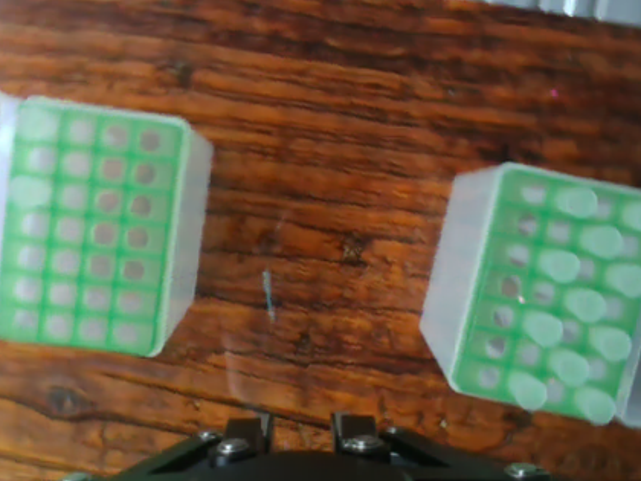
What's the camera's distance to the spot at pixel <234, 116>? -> 48.4cm.
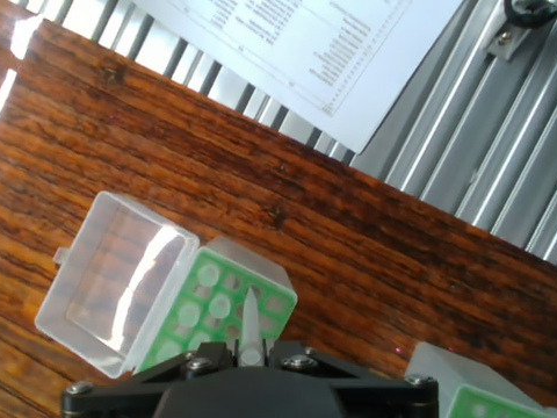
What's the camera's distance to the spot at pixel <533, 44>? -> 53.0cm.
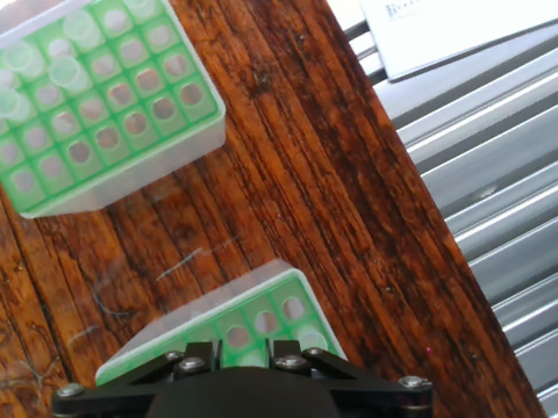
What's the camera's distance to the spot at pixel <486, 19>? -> 42.3cm.
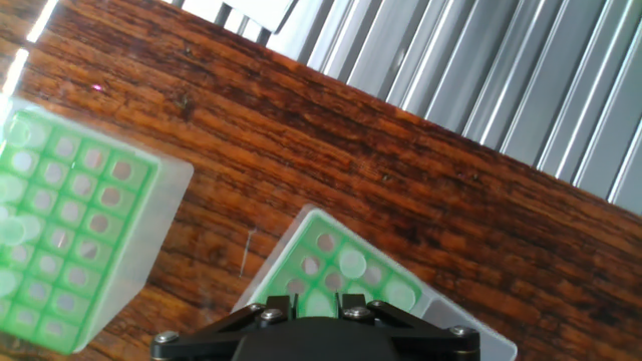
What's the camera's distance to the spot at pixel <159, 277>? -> 40.1cm.
